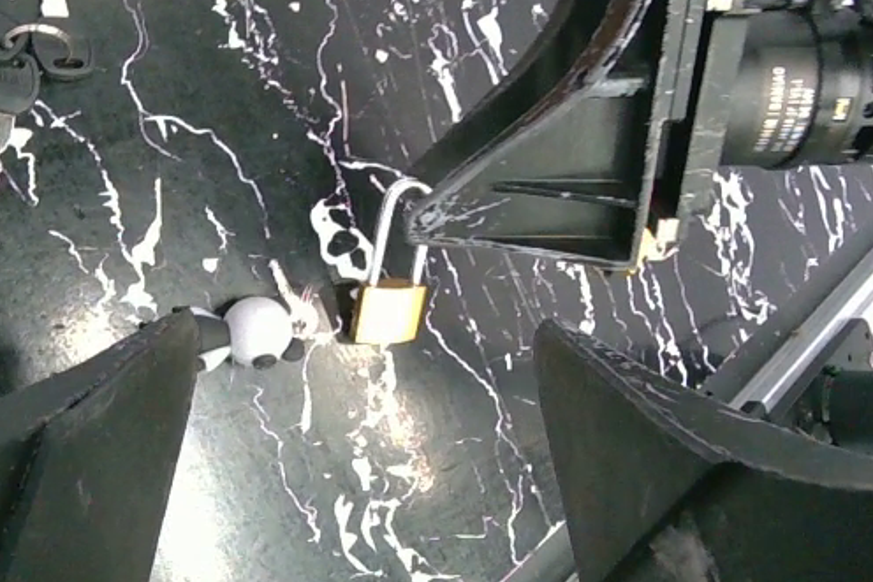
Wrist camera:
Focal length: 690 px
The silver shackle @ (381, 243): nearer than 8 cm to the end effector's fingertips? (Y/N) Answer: N.
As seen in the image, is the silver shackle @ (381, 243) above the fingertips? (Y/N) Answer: Y.
